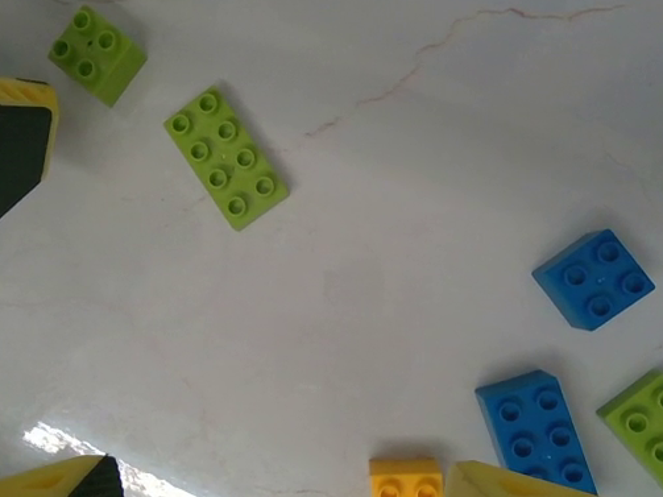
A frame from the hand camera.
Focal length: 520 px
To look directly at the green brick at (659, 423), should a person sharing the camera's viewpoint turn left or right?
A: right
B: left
A: right
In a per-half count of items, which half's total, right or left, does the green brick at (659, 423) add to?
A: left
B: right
B: right
